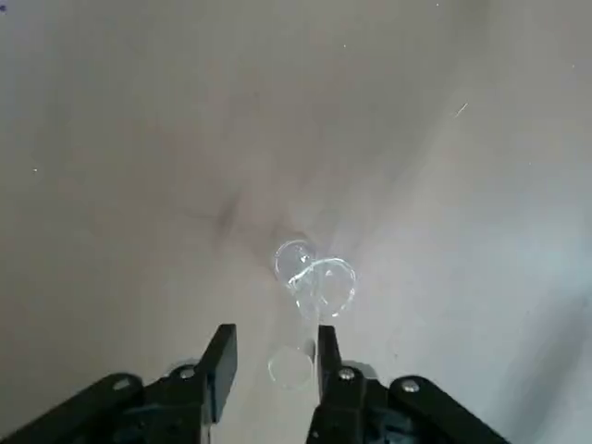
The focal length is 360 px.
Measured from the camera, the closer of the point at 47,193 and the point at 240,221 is the point at 47,193.
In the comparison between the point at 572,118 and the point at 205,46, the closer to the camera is the point at 205,46.
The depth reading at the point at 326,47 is 270 millimetres.
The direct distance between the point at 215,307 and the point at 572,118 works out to 415 millimetres.
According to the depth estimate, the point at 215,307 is 294 millimetres from the camera.
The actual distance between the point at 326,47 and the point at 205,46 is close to 90 millimetres.
